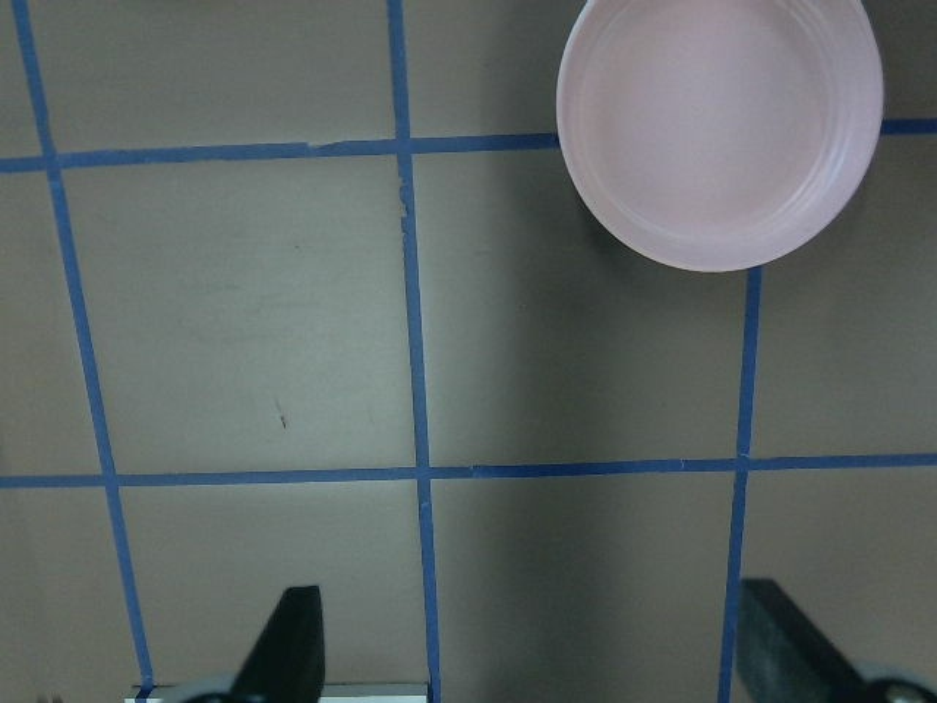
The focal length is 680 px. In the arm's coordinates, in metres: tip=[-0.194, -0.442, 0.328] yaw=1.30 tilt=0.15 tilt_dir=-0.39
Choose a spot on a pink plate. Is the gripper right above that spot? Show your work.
Pink plate: pixel (721, 125)
Going straight down, the gripper lands at: (498, 313)
Error right in the image ~ 0.146 m
Error up in the image ~ 0.127 m
Image right, in the arm's axes = (cos(yaw), sin(yaw)) = (cos(1.30), sin(1.30)) = (0.267, 0.964)
Image up, in the arm's axes = (-sin(yaw), cos(yaw)) = (-0.964, 0.267)
Move = error right * image right + error up * image up = 0.146 * (0.267, 0.964) + 0.127 * (-0.964, 0.267) = (-0.083, 0.175) m
Target = tip + move = (-0.194, -0.442) + (-0.083, 0.175) = (-0.277, -0.267) m
Length of the move = sqrt((-0.083)**2 + 0.175**2) = 0.194 m
Lined up (within 0.02 m)? 0.194 >= 0.02, so no
